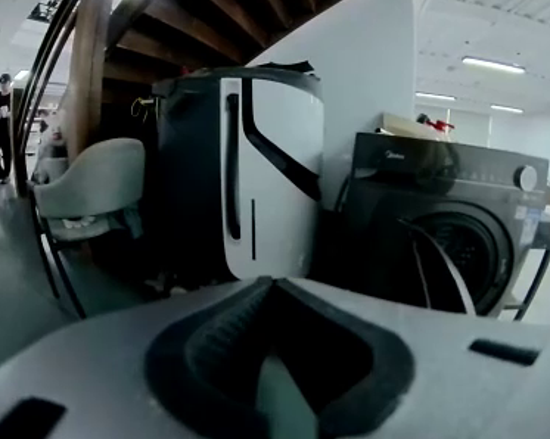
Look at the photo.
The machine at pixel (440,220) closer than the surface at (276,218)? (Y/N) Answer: Y
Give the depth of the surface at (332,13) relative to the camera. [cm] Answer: 136 cm
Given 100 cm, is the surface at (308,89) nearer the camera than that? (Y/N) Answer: Y
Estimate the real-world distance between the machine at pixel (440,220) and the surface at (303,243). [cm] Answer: 49 cm
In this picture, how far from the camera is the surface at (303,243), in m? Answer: 0.87 m
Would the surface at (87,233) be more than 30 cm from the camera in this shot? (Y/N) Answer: Y
